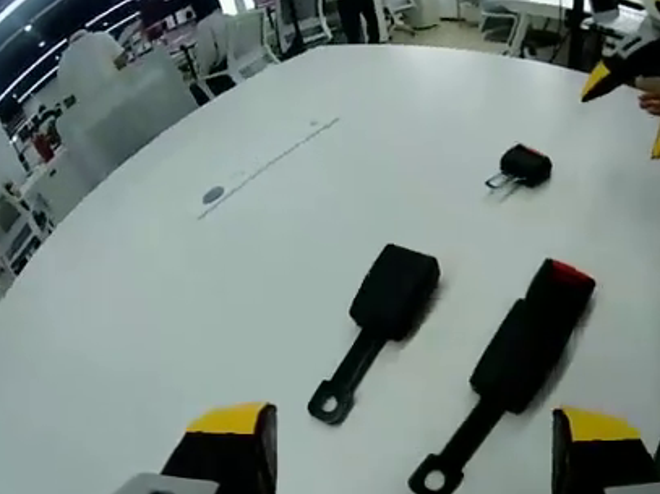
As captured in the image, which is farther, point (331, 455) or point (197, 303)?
point (197, 303)

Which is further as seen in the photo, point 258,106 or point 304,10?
point 304,10

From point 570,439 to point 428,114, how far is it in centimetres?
52.0

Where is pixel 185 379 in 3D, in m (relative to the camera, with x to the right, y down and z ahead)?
(-0.148, 0.127, 0.302)

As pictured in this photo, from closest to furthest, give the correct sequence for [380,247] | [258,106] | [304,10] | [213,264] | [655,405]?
1. [655,405]
2. [380,247]
3. [213,264]
4. [258,106]
5. [304,10]

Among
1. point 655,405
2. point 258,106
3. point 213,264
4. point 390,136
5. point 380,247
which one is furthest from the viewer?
point 258,106

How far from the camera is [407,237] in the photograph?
13.23 inches

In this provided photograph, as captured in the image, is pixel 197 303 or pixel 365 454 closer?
pixel 365 454

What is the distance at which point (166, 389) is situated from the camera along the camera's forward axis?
30.1cm

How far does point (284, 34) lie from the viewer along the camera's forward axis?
2708 millimetres

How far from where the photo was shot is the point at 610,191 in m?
0.289

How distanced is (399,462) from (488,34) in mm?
2569

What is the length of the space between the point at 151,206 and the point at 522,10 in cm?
211.8

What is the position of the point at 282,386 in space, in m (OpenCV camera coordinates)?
(-0.043, 0.114, 0.269)

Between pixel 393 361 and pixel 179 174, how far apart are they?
56.1 cm

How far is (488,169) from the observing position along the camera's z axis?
37.3 centimetres

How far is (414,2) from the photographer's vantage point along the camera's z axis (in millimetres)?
3537

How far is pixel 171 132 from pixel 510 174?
872mm

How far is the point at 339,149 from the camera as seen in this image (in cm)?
49.4

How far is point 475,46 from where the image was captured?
2743mm

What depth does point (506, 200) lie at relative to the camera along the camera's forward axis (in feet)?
1.082

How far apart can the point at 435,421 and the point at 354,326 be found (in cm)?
10.7

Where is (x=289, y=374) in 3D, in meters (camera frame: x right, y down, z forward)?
(-0.037, 0.106, 0.274)
